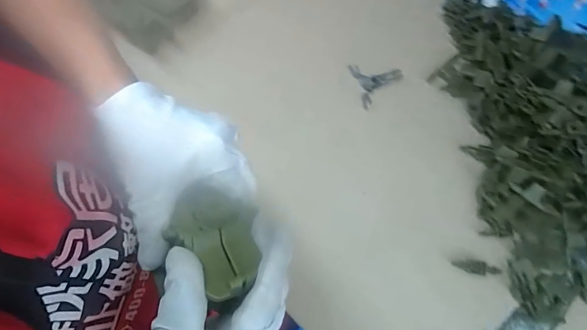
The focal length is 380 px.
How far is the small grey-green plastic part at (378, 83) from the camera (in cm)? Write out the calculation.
Endpoints: (350, 73), (402, 73)
Actual span ≈ 8.3 cm
Apparent span = 402 − 350 = 52 px
Depth = focal length × actual span ÷ apparent span = 380 × 8.3 ÷ 52 = 60.7 cm
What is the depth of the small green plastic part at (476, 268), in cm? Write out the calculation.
Endpoints: (450, 262), (502, 272)
Actual span ≈ 7.4 cm
Apparent span = √((502 − 450)² + (272 − 262)²) = 53 px
Depth = focal length × actual span ÷ apparent span = 380 × 7.4 ÷ 53 = 53.1 cm
